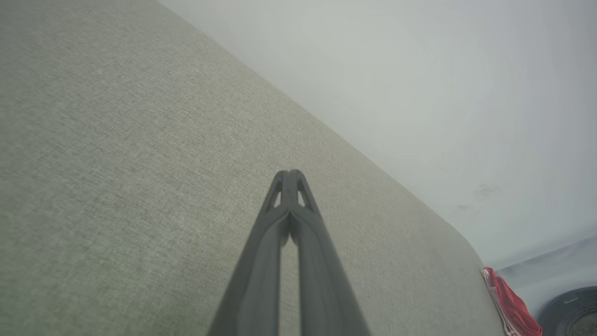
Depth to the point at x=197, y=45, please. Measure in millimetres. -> I'd estimate 347 millimetres.
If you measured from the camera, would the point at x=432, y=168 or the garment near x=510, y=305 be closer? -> Should be the garment near x=510, y=305.
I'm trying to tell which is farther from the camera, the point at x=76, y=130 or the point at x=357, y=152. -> It's the point at x=357, y=152.
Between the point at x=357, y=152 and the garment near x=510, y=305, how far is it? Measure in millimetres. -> Close to 441 millimetres.
